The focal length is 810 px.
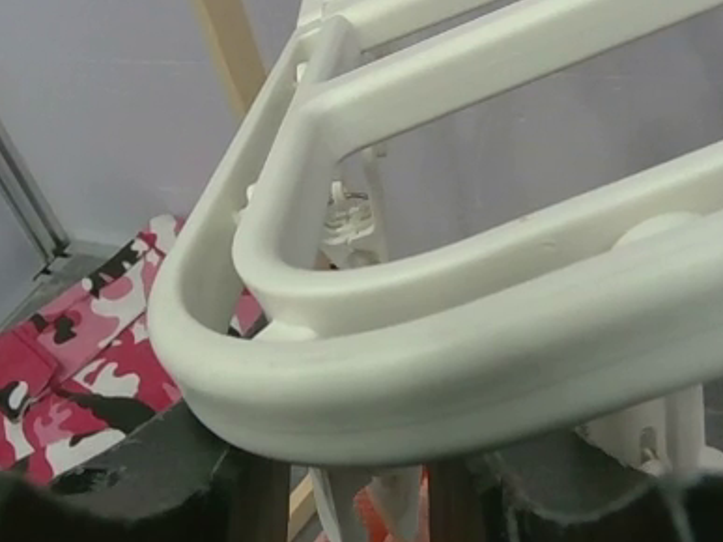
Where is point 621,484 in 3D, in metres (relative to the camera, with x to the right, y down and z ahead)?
(0.023, 0.019, 0.073)

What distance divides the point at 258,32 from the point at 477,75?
0.528m

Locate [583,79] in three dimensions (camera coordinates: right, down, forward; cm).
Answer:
(15.3, -13.2, 55.0)

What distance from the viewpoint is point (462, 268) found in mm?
98

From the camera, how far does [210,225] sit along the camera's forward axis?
0.127 meters

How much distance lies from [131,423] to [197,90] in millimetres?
296

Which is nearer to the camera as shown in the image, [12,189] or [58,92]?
[58,92]

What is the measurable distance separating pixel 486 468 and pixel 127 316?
0.732 m

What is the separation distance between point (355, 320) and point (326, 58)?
0.370 ft

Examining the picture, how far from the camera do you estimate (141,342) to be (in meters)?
0.739

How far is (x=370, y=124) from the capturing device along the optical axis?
0.160 meters

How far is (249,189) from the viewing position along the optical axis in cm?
14.1

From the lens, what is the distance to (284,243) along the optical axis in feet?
0.402

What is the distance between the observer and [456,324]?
0.086 m

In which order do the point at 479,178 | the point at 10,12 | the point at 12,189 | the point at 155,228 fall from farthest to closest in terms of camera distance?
1. the point at 12,189
2. the point at 155,228
3. the point at 10,12
4. the point at 479,178

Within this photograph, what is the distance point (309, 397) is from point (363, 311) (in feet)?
0.056

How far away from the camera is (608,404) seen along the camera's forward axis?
0.086 metres

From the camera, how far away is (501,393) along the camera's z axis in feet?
0.281

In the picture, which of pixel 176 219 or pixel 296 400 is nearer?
pixel 296 400

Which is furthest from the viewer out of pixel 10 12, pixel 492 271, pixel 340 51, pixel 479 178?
pixel 10 12

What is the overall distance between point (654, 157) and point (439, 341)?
52.7 centimetres

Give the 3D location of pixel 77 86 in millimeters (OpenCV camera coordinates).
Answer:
(-281, -182, 792)

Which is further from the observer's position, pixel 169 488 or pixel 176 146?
pixel 176 146
